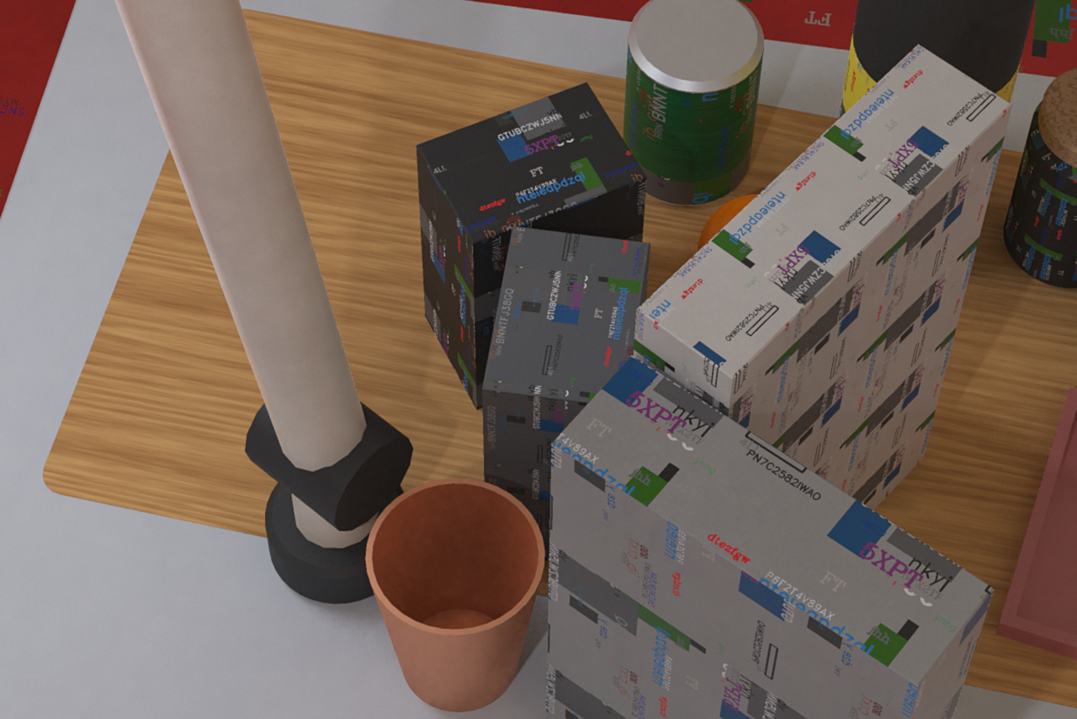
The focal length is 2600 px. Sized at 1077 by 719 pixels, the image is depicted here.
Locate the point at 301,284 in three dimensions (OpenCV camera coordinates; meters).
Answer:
(-0.101, -0.032, 1.108)

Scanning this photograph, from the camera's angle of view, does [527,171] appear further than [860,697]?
Yes

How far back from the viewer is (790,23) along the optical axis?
8.068 feet

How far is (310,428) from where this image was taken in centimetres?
121.3

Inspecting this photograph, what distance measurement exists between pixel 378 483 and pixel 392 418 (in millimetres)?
134

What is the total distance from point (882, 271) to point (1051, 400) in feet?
1.023

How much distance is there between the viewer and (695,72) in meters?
1.396

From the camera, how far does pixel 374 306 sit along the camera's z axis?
1.445m

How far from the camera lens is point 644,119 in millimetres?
1432

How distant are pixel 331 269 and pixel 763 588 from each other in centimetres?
48.7

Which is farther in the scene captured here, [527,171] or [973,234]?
[527,171]

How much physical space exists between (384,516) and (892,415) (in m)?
0.258

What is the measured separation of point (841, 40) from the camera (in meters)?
2.448

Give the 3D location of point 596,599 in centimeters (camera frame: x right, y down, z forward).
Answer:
(2.6, 10.7, 115.2)

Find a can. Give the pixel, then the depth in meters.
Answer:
(692, 97), 1.398 meters

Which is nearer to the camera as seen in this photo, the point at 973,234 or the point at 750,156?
the point at 973,234

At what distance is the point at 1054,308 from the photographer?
1.447 metres

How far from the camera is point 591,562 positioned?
1.129 metres
